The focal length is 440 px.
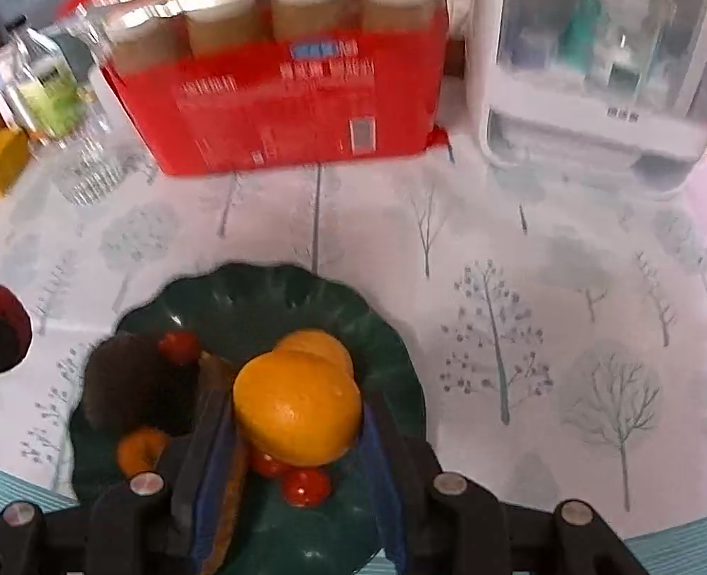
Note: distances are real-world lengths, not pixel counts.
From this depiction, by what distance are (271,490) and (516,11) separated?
38.5 cm

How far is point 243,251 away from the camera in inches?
14.17

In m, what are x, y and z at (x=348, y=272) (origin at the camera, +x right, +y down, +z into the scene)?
(-0.004, -0.012, 0.345)

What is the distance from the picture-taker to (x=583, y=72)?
12.29 inches

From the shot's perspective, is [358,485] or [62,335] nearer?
[358,485]

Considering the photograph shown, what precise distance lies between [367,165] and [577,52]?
0.24 meters

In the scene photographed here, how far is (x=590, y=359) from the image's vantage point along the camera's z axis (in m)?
0.29

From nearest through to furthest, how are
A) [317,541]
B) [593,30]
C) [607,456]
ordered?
[317,541]
[607,456]
[593,30]

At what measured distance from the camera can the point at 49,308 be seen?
0.33 metres

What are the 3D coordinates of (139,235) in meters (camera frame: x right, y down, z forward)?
(-0.203, -0.050, 0.376)

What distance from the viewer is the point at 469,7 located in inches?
13.82

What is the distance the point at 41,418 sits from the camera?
10.86 inches

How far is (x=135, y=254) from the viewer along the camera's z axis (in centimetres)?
36.4

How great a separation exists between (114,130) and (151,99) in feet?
0.52

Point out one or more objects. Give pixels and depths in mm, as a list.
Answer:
- orange (299, 411): 105 mm
- dark green scalloped plate (267, 296): 314 mm

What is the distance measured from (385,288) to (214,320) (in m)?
0.13

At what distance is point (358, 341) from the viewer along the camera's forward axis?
289 millimetres

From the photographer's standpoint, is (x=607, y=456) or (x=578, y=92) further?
(x=578, y=92)
